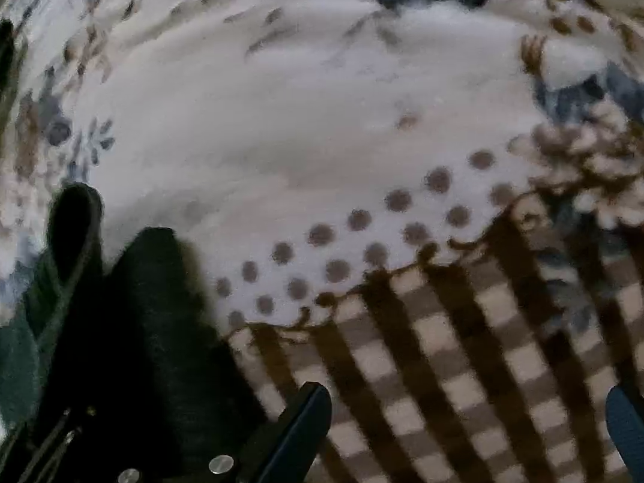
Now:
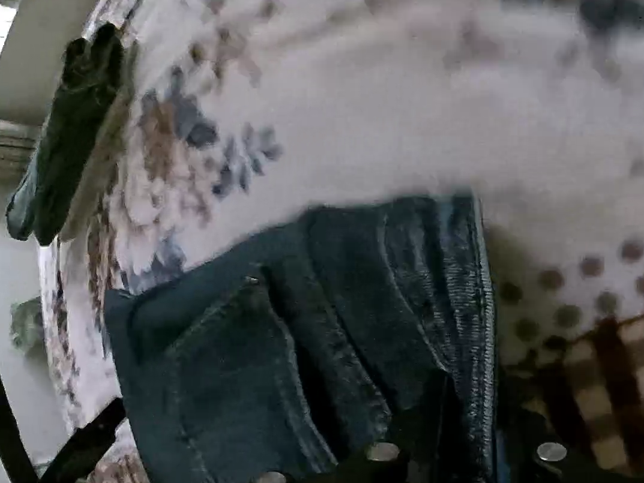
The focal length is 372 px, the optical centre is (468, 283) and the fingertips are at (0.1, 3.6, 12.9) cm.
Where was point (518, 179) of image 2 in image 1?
[292, 143]
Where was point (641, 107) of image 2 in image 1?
[419, 65]
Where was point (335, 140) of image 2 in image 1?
[153, 124]
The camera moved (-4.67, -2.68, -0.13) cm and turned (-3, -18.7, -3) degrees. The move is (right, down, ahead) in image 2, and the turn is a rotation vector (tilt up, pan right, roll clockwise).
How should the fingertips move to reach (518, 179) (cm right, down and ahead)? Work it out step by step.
Same point in image 1: (292, 143)
Lens distortion: too large to triangulate
Depth by eye ~ 15.6 cm
Right of the camera ~ 2.2 cm
Down from the camera ~ -4.5 cm
Offset = (right, down, depth) - fingertips = (2.2, -4.5, 15.6) - (0.1, 3.6, 12.9) = (2.1, -8.1, 2.7) cm
Between the fingers? no
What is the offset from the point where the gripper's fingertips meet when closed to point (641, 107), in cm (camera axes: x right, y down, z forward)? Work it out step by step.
Same point in image 1: (419, 65)
Lens distortion: too large to triangulate
Depth by eye ~ 14.0 cm
Right of the camera ~ 7.8 cm
Down from the camera ~ -7.9 cm
Offset = (right, down, depth) - fingertips = (7.8, -7.9, 14.0) - (0.1, 3.6, 12.9) = (7.7, -11.5, 1.1) cm
Between the fingers? no
